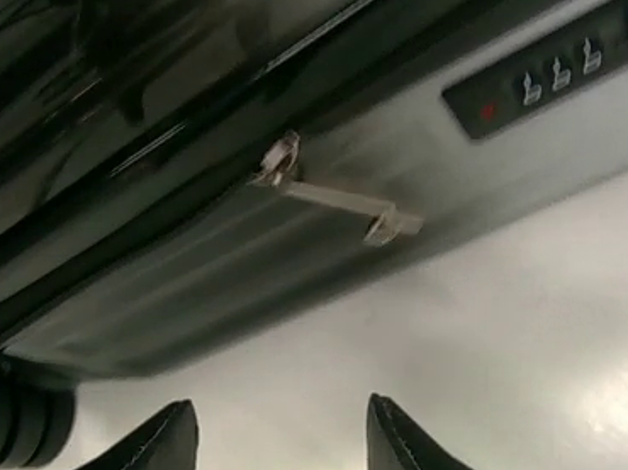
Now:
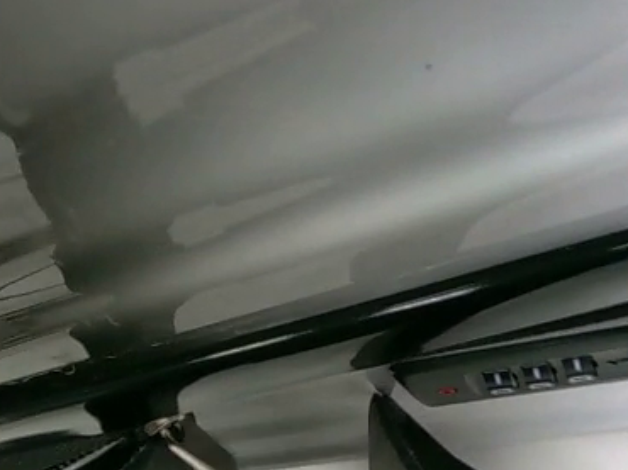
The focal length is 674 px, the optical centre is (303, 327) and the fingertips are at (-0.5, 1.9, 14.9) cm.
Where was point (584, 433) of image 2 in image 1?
[619, 169]
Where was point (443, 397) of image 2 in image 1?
[485, 122]
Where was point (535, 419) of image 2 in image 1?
[575, 151]
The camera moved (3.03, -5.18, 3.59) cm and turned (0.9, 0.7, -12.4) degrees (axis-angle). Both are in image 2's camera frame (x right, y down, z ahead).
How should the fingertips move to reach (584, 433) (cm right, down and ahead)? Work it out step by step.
Match in image 1: (619, 169)
Lens distortion: small
Corrected for the turn = (619, 169) rotated by (-0.9, -0.7, 12.4) degrees = (633, 251)
Disparity in y = 251 - 433 = -182 px
Pixels from centre = 251 - 327 = -76 px
Depth = (focal length * move down - pixels from centre * move ahead) / disparity = (674 * (-5.18) - (-76) * 3.59) / (-182) = (-3491.32 - (-272.84)) / (-182) = -3218.48 / (-182) = 17.7 cm
Right of the camera = (x - centre x) * depth / focal length = (584 - 303) * 17.7 / 674 = 7.4 cm
Down from the camera = (y - centre y) * depth / focal length = (433 - 327) * 17.7 / 674 = 2.8 cm
Offset = (right, down, depth) - fingertips = (7.4, 2.8, 17.7) - (-0.5, 1.9, 14.9) = (7.9, 0.9, 2.8) cm
Would the fingertips close on that exact spot? no
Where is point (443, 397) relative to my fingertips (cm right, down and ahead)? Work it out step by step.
Match in image 1: (485, 122)
Lens distortion: small
Corrected for the turn = (485, 122) rotated by (-0.9, -0.7, 12.4) degrees = (514, 177)
Disparity in y = 177 - 397 = -220 px
Pixels from centre = 177 - 327 = -150 px
Depth = (focal length * move down - pixels from centre * move ahead) / disparity = (674 * (-5.18) - (-150) * 3.59) / (-220) = (-3491.32 - (-538.5)) / (-220) = -2952.82 / (-220) = 13.4 cm
Right of the camera = (x - centre x) * depth / focal length = (443 - 303) * 13.4 / 674 = 2.8 cm
Down from the camera = (y - centre y) * depth / focal length = (397 - 327) * 13.4 / 674 = 1.4 cm
Offset = (right, down, depth) - fingertips = (2.8, 1.4, 13.4) - (-0.5, 1.9, 14.9) = (3.3, -0.5, -1.5) cm
Would the fingertips close on that exact spot? maybe
